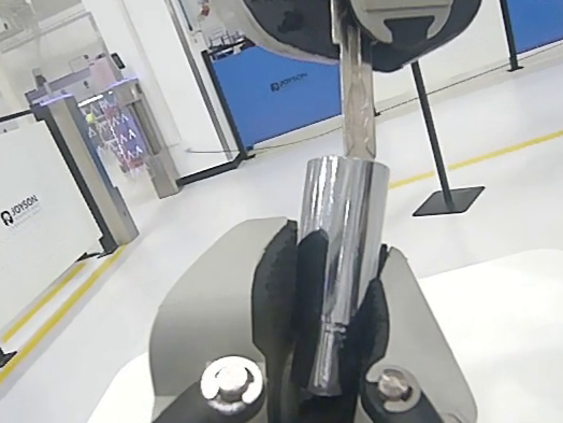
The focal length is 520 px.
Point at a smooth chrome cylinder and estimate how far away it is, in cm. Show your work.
Pixel: (345, 192)
Edge pixels: (320, 394), (350, 157)
Span in pixels = √((350 − 320)² + (394 − 157)²) = 239 px
Actual span ≈ 5.1 cm
Depth = focal length × actual span ÷ span in pixels = 520 × 5.1 ÷ 239 = 11.1 cm
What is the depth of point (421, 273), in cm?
199.9
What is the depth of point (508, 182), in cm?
253.0
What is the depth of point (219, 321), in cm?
9.4
